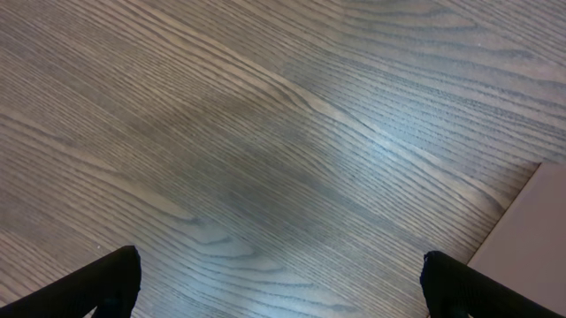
Depth reading at the point at [456, 191]?
A. 3 in B. 2 in C. 6 in D. 10 in
-> D
distance camera the point at [332, 131]
A. 4 in B. 11 in C. 6 in
-> B
Distance from camera to the point at [494, 56]: does it exceed 5.7 in?
A. Yes B. No
-> A
Work out how far the point at [256, 300] is from the camera's viewpoint.
A. 4 in B. 11 in C. 6 in
-> B
What's the depth to the point at [190, 283]?
A. 12 in B. 23 in C. 6 in D. 45 in
-> A
